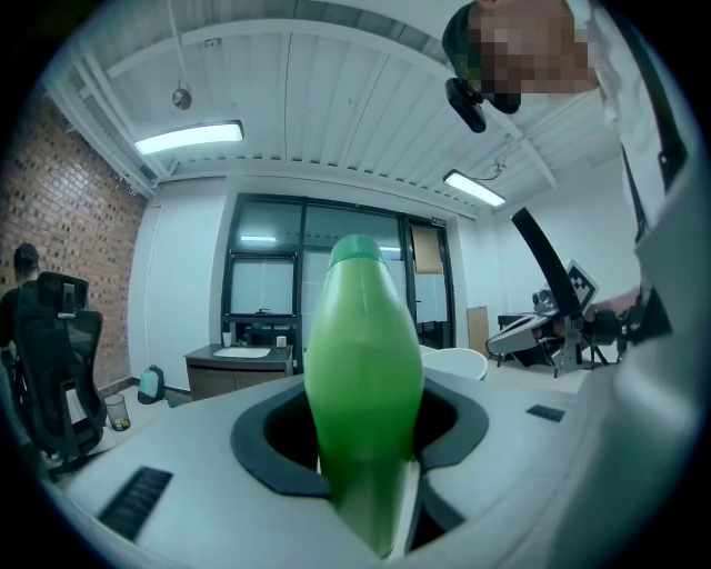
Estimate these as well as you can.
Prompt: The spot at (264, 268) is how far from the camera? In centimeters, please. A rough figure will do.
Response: 192 cm.

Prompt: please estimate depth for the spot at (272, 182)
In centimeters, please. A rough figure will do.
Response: 183 cm.

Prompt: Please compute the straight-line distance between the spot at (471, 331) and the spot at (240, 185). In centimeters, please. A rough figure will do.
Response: Best guess: 402 cm.

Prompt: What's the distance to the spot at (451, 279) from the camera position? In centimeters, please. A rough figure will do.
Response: Approximately 273 cm.

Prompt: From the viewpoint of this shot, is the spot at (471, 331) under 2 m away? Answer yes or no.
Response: No.

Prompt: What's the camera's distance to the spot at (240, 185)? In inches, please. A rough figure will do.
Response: 69 in, roughly.

